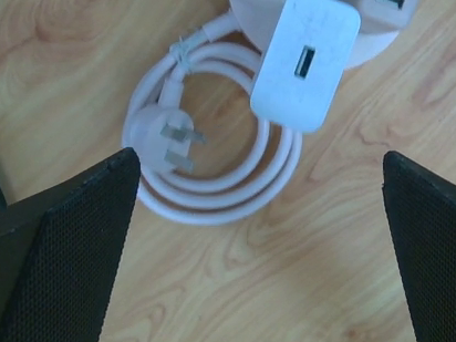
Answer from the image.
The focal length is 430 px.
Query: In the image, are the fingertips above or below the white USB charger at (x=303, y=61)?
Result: Below.
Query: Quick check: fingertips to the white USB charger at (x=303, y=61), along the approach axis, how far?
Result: Approx. 46 mm.
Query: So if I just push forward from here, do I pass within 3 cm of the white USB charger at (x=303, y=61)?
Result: yes
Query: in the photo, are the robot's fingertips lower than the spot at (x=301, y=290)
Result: No.
